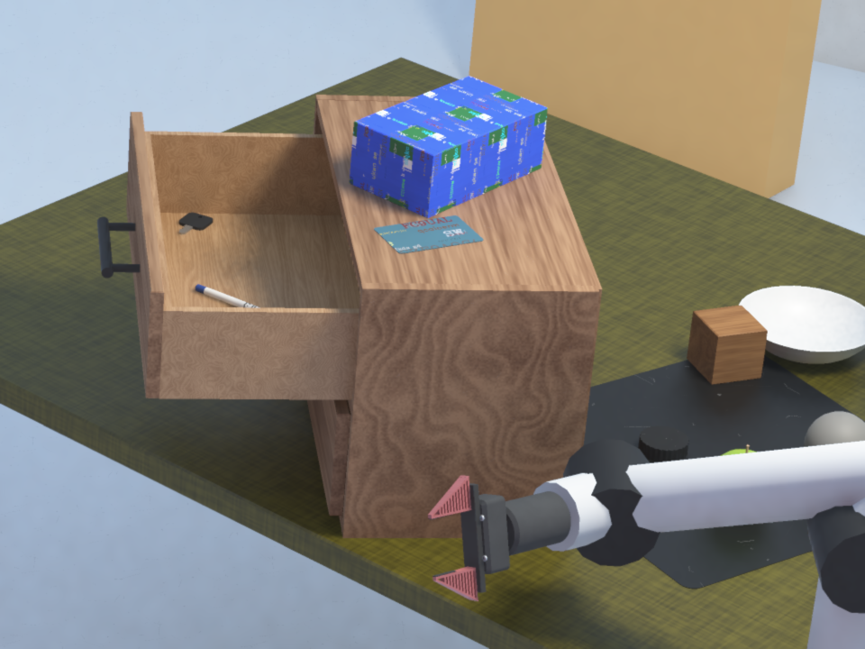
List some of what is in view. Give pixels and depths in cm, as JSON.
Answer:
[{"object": "cube", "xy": [726, 344], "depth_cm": 313.1}, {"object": "key", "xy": [194, 223], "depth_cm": 306.6}]

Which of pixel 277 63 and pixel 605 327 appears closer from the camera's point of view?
pixel 605 327

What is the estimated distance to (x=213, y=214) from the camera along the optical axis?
10.151ft

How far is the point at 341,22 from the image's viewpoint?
5.601 m

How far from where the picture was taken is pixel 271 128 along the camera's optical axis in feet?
11.861

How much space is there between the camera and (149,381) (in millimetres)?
2752

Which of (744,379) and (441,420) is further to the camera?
(744,379)

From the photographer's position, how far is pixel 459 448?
2806 mm

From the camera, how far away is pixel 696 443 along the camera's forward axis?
3039 mm

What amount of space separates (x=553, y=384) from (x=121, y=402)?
471mm

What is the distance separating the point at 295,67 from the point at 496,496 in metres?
2.891

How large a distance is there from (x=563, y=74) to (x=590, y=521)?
266.7cm

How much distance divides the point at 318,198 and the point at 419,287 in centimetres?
39.8

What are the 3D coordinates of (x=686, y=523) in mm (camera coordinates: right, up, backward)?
(214, -168, -2638)

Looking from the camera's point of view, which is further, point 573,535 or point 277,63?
point 277,63

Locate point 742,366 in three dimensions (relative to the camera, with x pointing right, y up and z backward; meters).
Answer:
(0.313, -0.042, -3.152)

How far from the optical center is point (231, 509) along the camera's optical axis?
289.6 cm

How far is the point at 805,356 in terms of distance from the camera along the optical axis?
3.165 metres
